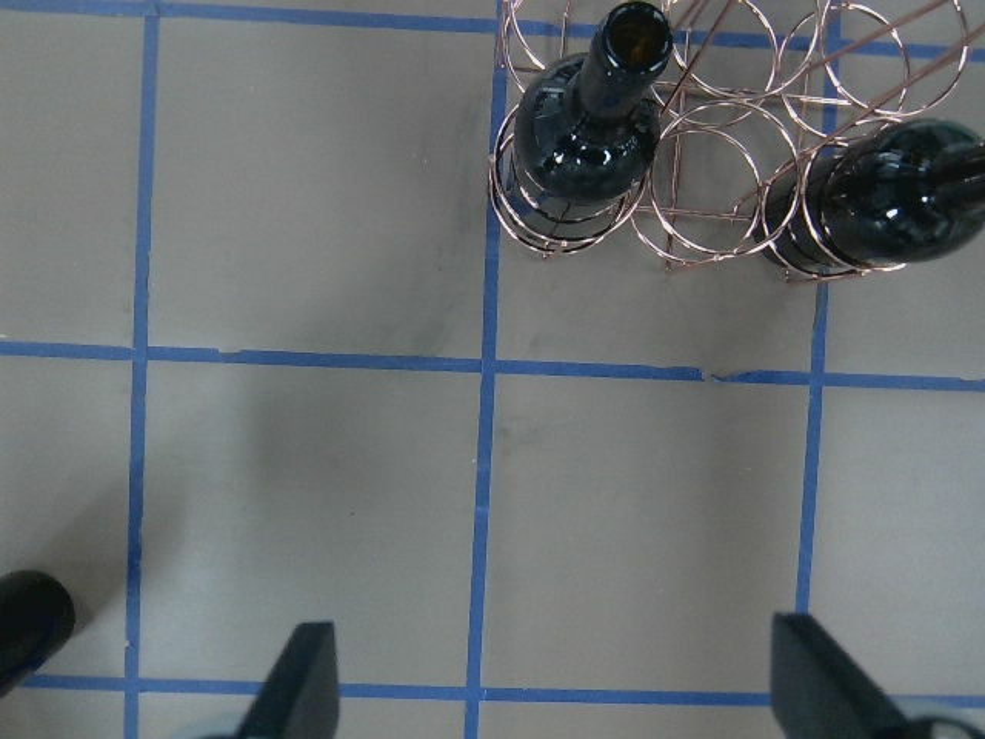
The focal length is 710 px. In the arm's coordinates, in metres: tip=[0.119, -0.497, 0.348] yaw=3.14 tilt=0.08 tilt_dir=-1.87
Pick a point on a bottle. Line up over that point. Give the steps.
Bottle: pixel (898, 199)
Spot straight below the gripper: (504, 442)
Error right in the picture ≈ 0.192 m
Error up in the picture ≈ 0.135 m
Picture right, in the arm's axes = (cos(yaw), sin(yaw)) = (cos(3.14), sin(3.14)) = (-1.000, 0.002)
Picture up, in the arm's axes = (-sin(yaw), cos(yaw)) = (-0.002, -1.000)
Move = error right * picture right + error up * picture up = 0.192 * (-1.000, 0.002) + 0.135 * (-0.002, -1.000) = (-0.192, -0.135) m
Goal = tip + move = (0.119, -0.497) + (-0.192, -0.135) = (-0.073, -0.632) m
Length of the move = sqrt((-0.192)^2 + (-0.135)^2) = 0.235 m
Lined up before the move (within 0.02 m)? 0.235 >= 0.02, so no
